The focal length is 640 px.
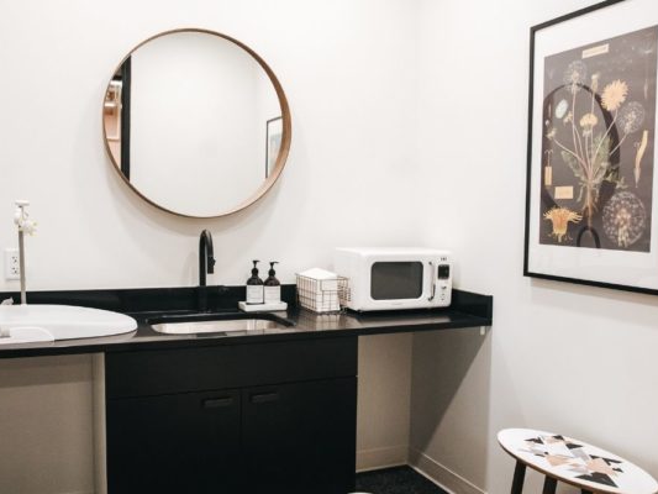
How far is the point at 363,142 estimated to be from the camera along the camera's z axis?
2.89m

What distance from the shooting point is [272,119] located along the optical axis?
2.69m

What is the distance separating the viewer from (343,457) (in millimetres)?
2326

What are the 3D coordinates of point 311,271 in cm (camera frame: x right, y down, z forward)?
(-7, 10, 267)

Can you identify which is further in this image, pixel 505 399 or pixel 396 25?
pixel 396 25

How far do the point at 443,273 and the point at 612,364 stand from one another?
2.52ft

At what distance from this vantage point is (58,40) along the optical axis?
7.73ft

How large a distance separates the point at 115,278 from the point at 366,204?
44.2 inches

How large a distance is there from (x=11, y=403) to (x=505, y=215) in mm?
1978

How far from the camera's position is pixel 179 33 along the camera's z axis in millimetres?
2506

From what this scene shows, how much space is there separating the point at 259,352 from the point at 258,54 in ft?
4.09

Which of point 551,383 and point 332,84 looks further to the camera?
point 332,84

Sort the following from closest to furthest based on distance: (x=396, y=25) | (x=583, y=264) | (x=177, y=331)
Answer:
(x=583, y=264)
(x=177, y=331)
(x=396, y=25)

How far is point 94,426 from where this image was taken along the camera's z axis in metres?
2.50

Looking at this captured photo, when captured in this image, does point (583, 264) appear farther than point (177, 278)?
No

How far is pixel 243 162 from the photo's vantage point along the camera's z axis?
8.71 ft

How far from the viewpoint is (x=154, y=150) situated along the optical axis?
2.49 m

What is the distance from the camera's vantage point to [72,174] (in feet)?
7.90

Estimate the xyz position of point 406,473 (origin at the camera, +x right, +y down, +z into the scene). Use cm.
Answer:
(36, 105, 298)

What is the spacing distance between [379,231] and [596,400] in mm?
1209

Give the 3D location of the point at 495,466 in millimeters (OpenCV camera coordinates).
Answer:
(650, 855, 2512)

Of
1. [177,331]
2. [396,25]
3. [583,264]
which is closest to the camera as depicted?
[583,264]

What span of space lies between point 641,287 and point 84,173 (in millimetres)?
1954
